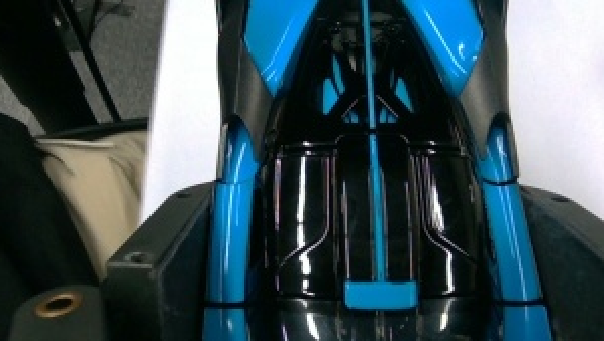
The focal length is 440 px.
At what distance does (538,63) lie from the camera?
182mm

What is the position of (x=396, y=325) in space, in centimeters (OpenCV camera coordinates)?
(1.7, 2.8, 7.7)

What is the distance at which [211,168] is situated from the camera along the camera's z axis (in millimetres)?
174

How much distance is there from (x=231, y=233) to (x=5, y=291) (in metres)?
0.198

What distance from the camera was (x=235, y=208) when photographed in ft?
0.274

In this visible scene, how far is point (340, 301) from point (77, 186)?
24.9 cm

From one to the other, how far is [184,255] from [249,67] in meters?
0.039

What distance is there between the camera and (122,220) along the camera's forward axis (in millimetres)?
269

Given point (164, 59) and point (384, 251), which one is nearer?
point (384, 251)

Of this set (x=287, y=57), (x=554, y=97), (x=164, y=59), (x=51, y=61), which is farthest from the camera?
(x=51, y=61)

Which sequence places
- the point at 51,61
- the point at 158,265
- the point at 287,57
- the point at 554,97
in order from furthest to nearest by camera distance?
1. the point at 51,61
2. the point at 554,97
3. the point at 287,57
4. the point at 158,265

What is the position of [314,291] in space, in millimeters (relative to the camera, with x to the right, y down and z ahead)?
(2, 22, 80)

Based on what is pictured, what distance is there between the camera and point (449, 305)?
78mm

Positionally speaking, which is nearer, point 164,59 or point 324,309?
point 324,309

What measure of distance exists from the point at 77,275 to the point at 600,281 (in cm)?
24.3

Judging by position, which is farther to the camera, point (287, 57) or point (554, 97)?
point (554, 97)

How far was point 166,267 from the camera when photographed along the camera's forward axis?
6.7 cm

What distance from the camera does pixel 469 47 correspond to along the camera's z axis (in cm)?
8.6

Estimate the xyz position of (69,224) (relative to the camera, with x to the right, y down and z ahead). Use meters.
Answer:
(-0.134, 0.032, 0.257)

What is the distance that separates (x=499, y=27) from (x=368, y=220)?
0.159 ft

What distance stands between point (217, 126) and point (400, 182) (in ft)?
0.382

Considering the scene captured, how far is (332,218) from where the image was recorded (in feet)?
0.269

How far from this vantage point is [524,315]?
75mm
